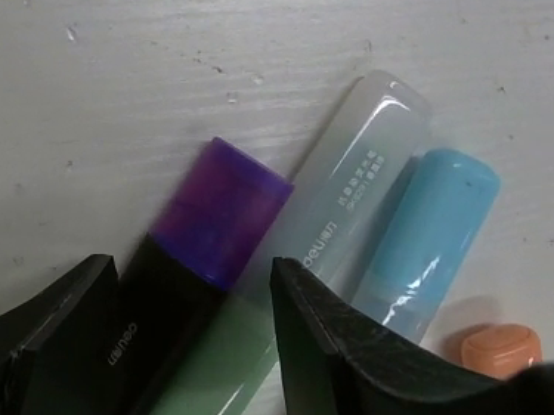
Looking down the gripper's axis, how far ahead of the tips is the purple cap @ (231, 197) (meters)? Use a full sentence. The along-axis distance from the fingertips to the purple cap @ (231, 197) works out to 0.014 m.
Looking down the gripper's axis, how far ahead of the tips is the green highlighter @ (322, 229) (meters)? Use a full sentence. The along-axis distance from the fingertips to the green highlighter @ (322, 229) works out to 0.017 m.
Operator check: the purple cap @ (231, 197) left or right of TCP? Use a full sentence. With respect to the fingers, the purple cap @ (231, 197) is located on the right.
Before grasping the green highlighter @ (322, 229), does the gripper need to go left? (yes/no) no
